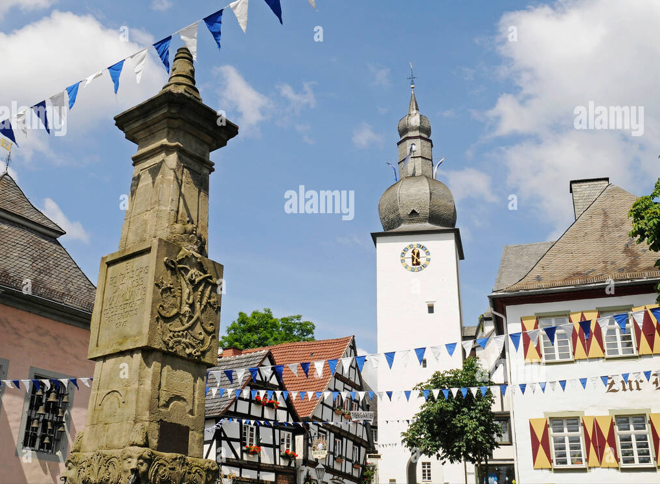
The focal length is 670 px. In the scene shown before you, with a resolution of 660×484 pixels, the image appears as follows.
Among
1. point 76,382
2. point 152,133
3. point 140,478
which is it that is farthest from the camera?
point 76,382

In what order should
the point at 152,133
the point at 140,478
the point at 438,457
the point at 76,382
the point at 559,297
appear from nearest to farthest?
1. the point at 140,478
2. the point at 152,133
3. the point at 76,382
4. the point at 559,297
5. the point at 438,457

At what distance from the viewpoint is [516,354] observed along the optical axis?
62.7 ft

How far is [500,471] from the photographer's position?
38230mm

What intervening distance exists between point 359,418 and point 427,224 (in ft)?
59.1

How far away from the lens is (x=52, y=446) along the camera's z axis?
591 inches

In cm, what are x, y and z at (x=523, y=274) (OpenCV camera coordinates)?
(790, 132, 2773)

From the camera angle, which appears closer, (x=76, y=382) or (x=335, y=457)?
(x=76, y=382)

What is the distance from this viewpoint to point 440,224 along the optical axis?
44580 millimetres

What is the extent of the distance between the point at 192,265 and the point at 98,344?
3.61ft

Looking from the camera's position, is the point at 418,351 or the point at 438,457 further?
the point at 438,457

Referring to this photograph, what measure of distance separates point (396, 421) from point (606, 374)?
54.5ft

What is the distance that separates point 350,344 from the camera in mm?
31284

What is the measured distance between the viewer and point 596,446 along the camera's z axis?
58.2ft

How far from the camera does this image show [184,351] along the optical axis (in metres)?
5.93

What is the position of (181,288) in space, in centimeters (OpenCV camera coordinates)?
(-135, 41, 607)

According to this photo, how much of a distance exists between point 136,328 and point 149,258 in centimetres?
63

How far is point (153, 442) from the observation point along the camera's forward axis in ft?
17.7

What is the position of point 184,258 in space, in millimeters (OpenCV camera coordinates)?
(-1334, 154, 6146)

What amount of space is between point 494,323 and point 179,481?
1867 cm

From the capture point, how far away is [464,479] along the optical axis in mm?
32534

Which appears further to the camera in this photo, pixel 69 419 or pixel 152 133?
pixel 69 419

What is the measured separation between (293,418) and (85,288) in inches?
385
